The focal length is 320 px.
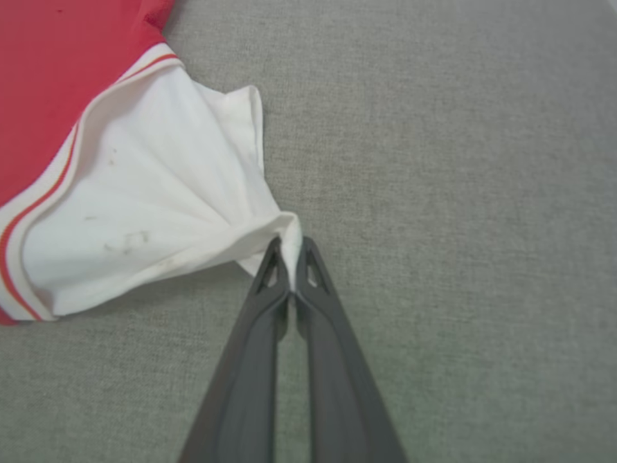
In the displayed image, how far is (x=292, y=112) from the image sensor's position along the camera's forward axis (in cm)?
15.5

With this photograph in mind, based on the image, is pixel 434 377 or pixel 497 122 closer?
pixel 434 377

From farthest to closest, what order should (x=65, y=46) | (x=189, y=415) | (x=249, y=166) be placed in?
(x=65, y=46), (x=249, y=166), (x=189, y=415)

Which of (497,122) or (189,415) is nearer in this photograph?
(189,415)

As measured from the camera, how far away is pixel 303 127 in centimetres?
15.2

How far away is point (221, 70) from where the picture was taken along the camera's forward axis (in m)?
0.162

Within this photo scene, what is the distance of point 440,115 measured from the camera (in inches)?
6.37

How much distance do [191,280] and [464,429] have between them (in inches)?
4.57

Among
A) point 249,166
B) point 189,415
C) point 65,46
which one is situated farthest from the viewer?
point 65,46

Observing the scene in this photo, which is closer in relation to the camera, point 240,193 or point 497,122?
point 240,193

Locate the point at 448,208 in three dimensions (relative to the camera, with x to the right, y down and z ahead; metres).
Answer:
(0.061, -0.010, 0.142)

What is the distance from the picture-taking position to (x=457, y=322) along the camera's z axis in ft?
0.415

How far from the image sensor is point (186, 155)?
12.7 centimetres

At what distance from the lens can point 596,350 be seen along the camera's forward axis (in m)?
0.127

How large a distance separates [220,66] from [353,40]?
0.078m

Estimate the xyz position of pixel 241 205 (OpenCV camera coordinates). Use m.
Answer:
(-0.026, -0.010, 0.118)

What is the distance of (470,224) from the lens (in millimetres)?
140

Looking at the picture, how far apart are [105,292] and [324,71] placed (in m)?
0.148

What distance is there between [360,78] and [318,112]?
3.4 centimetres

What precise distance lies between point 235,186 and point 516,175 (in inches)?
5.09

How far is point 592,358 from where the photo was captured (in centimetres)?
12.6

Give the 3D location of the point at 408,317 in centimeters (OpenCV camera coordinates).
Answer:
(3.9, 3.4, 12.6)

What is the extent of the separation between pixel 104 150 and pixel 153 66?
0.156 feet
